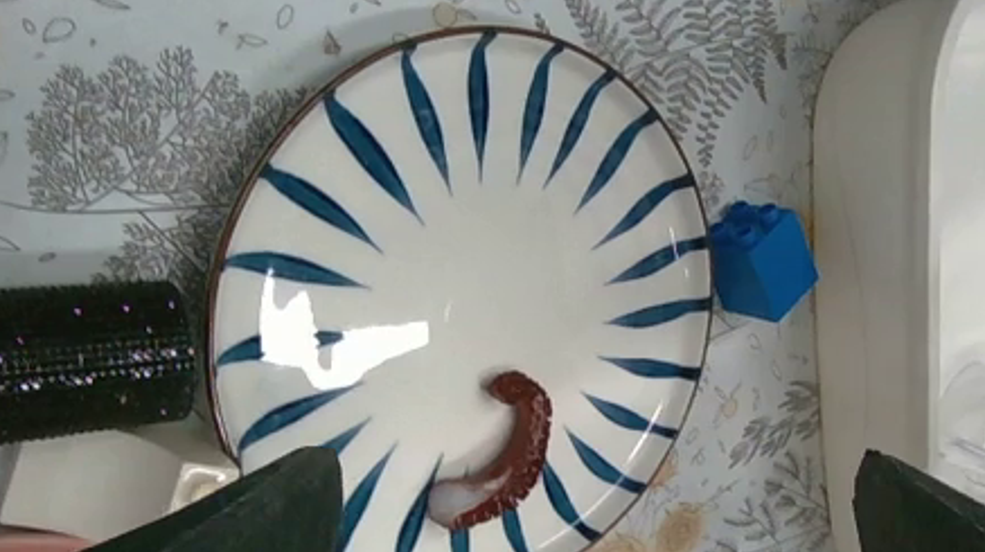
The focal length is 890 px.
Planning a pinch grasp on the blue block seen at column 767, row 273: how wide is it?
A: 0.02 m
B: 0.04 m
B
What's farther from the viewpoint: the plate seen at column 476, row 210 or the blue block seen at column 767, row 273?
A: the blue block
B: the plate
A
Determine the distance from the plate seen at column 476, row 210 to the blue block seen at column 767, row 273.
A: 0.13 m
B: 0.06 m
A
